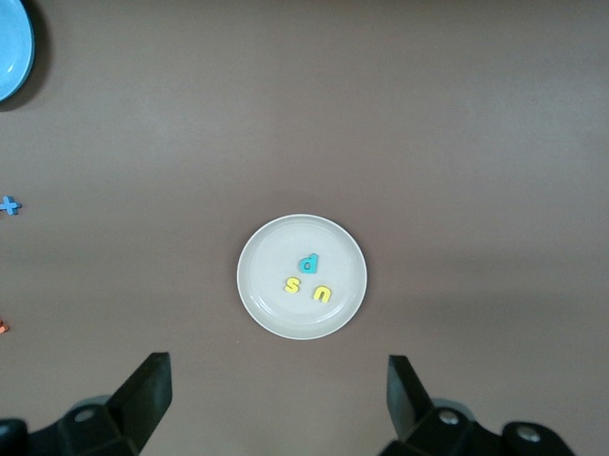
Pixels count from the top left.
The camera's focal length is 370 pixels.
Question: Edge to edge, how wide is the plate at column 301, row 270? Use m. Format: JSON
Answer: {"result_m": 0.198}

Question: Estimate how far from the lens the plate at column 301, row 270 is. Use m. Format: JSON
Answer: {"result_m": 0.577}

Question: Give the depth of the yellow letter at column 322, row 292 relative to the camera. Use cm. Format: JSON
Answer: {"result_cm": 57.8}

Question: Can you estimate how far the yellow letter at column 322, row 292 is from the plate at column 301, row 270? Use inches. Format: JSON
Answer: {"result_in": 1.9}

